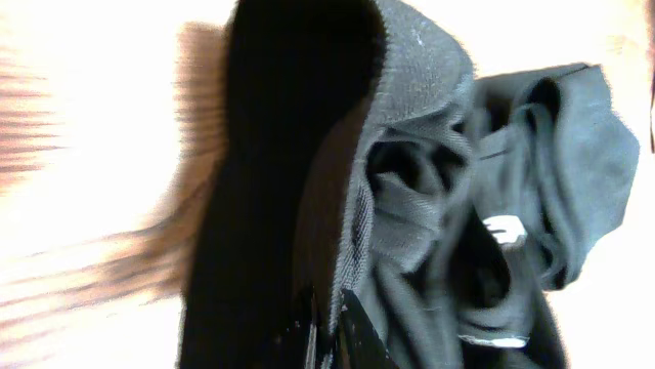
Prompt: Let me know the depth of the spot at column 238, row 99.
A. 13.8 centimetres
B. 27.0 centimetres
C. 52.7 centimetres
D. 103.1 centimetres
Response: A

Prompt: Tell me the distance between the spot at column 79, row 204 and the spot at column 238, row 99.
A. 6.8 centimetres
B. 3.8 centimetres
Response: A

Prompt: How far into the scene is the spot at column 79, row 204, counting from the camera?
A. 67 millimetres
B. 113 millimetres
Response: B

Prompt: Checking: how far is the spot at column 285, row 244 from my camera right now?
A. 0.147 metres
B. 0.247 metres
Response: A

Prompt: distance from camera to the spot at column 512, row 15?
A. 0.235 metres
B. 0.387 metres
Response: A

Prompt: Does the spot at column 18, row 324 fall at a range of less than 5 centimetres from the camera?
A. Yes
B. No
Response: B

